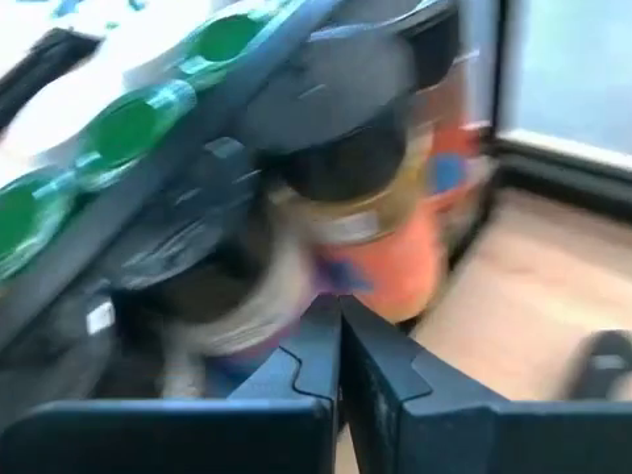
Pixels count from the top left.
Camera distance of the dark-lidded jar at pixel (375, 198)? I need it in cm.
~13.2 cm
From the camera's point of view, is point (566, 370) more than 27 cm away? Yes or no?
No
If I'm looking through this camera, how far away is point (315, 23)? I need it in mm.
~142 mm
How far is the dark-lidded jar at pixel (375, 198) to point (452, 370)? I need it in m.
~0.072 m
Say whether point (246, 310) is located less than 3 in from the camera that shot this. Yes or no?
No
